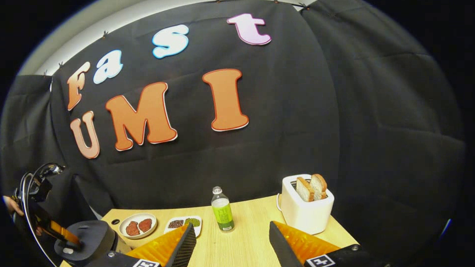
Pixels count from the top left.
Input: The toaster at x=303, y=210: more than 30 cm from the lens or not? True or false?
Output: true
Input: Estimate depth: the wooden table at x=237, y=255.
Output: 35.1 cm
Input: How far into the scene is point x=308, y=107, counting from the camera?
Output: 74.0 cm
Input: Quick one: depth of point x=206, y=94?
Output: 69.9 cm
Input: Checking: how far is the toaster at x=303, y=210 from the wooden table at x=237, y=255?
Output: 26.3 cm
